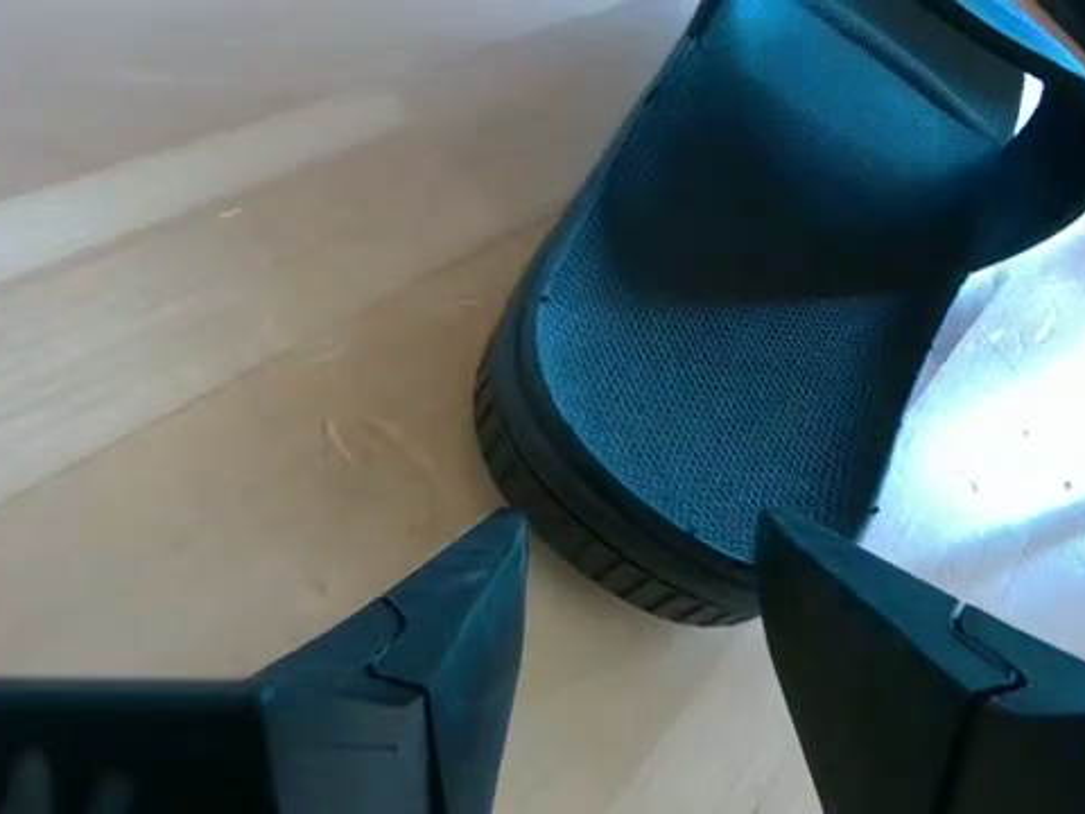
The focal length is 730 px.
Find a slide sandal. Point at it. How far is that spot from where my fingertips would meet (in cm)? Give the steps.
Where the fingertips would meet: at (623, 542), depth ~ 11.0 cm
Slide sandal: at (753, 408), depth ~ 13.9 cm
Forward = object depth - fingertip depth = 13.9 - 11.0 = 2.9 cm
Right of the fingertips ~ 2.8 cm
Down from the fingertips ~ -2.0 cm
Distance = sqrt(forward**2 + right**2 + down**2) = sqrt(2.9**2 + 2.8**2 + (-2.0)**2) = 4.5 cm
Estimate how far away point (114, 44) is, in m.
0.143
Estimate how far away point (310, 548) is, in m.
0.118
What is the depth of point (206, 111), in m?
0.146
